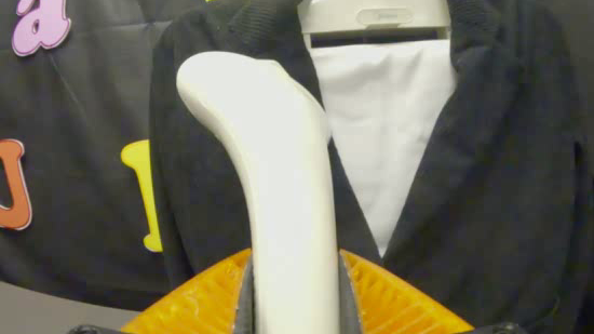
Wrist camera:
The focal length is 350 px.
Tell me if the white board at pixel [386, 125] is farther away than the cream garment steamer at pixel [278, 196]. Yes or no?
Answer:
Yes
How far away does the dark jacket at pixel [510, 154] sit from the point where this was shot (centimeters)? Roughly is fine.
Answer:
That's 25 centimeters.
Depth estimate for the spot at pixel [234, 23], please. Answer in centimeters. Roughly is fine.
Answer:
It's roughly 24 centimeters from the lens.
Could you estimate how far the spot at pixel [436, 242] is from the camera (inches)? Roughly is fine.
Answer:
Close to 10 inches.
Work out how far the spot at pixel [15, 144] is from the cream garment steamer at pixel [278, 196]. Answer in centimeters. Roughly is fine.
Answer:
Close to 88 centimeters.
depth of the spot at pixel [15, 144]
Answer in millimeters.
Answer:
Looks like 662 millimeters.
